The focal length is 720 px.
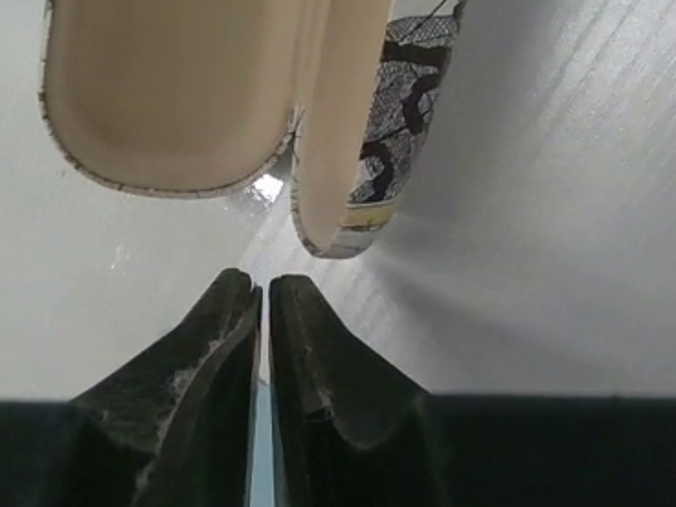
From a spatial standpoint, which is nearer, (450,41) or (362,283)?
(450,41)

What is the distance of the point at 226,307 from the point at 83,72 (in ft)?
0.217

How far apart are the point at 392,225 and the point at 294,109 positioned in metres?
0.036

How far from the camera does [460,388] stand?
0.174 m

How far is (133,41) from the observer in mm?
150

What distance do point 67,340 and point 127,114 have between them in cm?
10.1

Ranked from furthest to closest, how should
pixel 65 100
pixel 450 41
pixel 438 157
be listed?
1. pixel 438 157
2. pixel 65 100
3. pixel 450 41

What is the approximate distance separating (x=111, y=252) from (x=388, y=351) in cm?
9.0

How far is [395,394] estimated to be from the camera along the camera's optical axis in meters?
0.085

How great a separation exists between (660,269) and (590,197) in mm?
20

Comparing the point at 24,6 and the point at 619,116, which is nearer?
the point at 619,116

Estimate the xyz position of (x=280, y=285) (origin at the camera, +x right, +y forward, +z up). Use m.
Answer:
(-0.011, 0.132, -0.006)

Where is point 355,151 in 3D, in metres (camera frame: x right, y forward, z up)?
(0.003, 0.124, 0.018)

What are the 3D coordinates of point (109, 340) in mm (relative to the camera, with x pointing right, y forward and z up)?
(-70, 218, -27)

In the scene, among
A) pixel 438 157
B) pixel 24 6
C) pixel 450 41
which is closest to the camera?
pixel 450 41

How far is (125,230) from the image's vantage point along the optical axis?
0.209 metres

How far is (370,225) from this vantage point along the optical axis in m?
0.130

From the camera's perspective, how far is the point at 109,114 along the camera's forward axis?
152 millimetres

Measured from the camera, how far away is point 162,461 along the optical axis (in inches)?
1.81

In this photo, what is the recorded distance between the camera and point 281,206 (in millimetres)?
186

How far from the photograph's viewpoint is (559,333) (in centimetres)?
16.3

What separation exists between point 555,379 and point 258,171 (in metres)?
0.082
